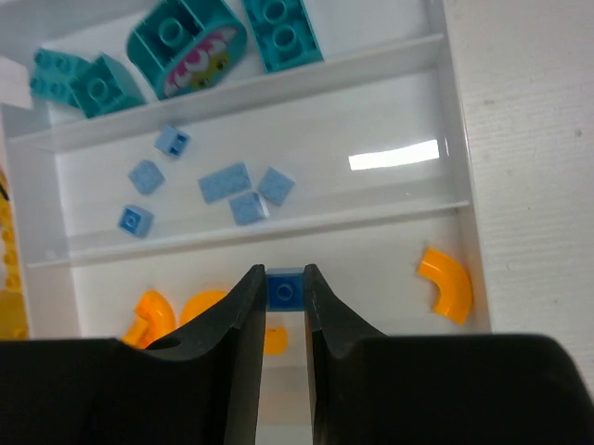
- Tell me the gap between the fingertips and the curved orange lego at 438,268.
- 94 millimeters
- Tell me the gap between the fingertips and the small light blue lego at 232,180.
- 96 millimeters
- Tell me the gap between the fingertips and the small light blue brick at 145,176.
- 132 millimeters
